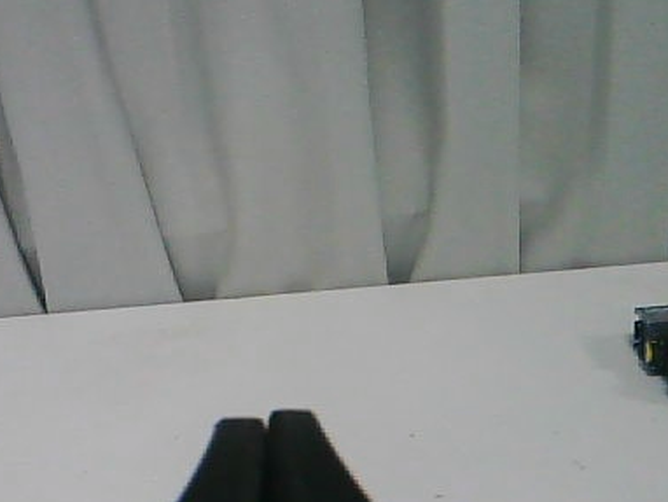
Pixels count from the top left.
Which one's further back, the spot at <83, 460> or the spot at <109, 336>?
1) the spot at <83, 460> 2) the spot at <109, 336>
2
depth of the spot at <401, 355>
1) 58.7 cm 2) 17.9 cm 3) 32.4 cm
1
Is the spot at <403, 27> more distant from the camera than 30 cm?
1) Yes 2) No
1
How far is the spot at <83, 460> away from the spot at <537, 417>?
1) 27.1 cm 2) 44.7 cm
1
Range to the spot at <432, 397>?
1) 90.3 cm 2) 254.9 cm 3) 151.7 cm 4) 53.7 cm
4
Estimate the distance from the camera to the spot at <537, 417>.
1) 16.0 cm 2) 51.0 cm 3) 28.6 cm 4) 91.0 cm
2
